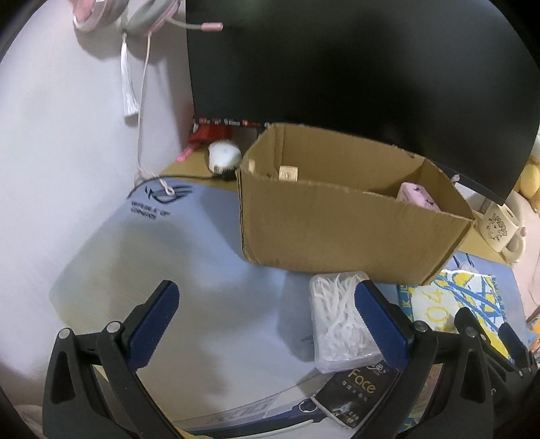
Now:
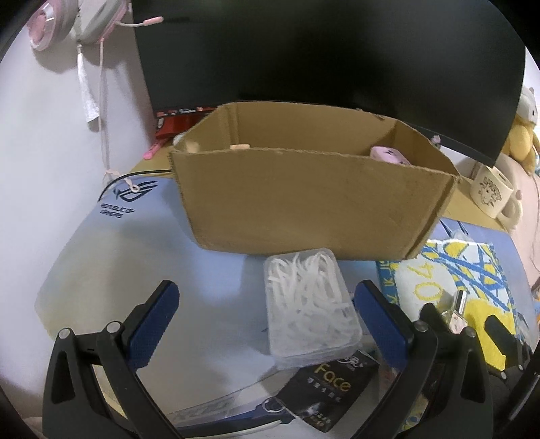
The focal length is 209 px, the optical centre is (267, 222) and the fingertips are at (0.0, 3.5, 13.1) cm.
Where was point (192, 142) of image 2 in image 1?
[251, 161]
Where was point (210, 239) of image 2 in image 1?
[258, 255]
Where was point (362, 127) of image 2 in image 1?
[395, 163]
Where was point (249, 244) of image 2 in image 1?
[295, 263]
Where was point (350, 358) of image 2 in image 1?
[376, 365]
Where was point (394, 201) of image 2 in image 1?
[420, 238]
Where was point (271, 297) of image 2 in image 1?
[316, 311]
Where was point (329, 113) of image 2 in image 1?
[368, 147]
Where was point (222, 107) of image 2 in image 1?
[272, 127]
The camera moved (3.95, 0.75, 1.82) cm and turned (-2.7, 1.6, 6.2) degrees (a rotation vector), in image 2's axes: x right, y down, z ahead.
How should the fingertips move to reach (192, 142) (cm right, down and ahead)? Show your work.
In image 1: (251, 161)
Lens distortion: too large to triangulate
Depth ≈ 16.6 cm
Right of the camera ≈ -6.5 cm
Down from the camera ≈ -7.0 cm
Offset = (right, down, depth) - fingertips = (-6.5, -7.0, 16.6) - (0.0, 3.5, 13.1) = (-6.5, -10.5, 3.5) cm
Would the fingertips close on that exact spot? no
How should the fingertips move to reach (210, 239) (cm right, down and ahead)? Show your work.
In image 1: (258, 255)
Lens distortion: small
Corrected for the turn = (258, 255) rotated by (2.7, -1.6, -6.2) degrees = (255, 246)
Shift in x = 255 - 210 = 45 px
Pixels from centre = 255 - 267 = -12 px
Depth = (focal length × move right - pixels from centre × move ahead) / shift = (209 × 3.95 - (-12) × 1.82) / 45 = (825.55 - (-21.84)) / 45 = 847.39 / 45 = 18.8 cm
Right of the camera ≈ -5.2 cm
Down from the camera ≈ 1.7 cm
Offset = (right, down, depth) - fingertips = (-5.2, 1.7, 18.8) - (0.0, 3.5, 13.1) = (-5.2, -1.8, 5.7) cm
Would the fingertips close on that exact spot? no
